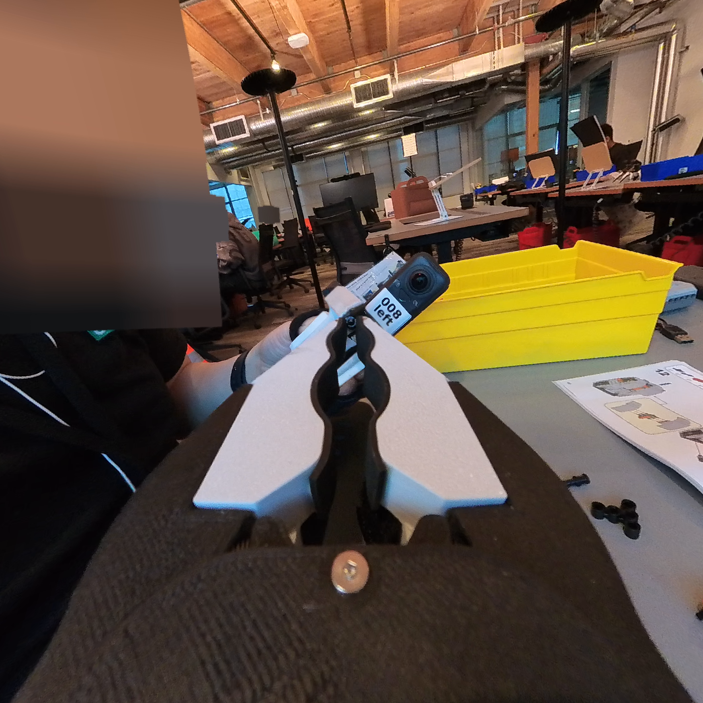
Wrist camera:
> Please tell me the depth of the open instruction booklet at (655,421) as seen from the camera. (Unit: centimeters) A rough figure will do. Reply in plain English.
Measured from the camera, the open instruction booklet at (655,421) is 26 cm away.
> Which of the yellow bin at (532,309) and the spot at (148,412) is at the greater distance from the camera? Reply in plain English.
Of the two, the yellow bin at (532,309) and the spot at (148,412), the farther is the yellow bin at (532,309).
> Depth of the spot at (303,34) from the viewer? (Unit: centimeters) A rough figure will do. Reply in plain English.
Along the camera's viewing axis, the spot at (303,34) is 380 cm out.
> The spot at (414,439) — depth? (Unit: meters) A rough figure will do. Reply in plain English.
From the lens, the spot at (414,439) is about 0.08 m away.
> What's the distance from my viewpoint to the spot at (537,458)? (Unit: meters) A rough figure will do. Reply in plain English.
The distance between the lens and the spot at (537,458) is 0.07 m.
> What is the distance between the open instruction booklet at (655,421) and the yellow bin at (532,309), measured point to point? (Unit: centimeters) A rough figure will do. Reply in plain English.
The segment joining the open instruction booklet at (655,421) and the yellow bin at (532,309) has a length of 15 cm.
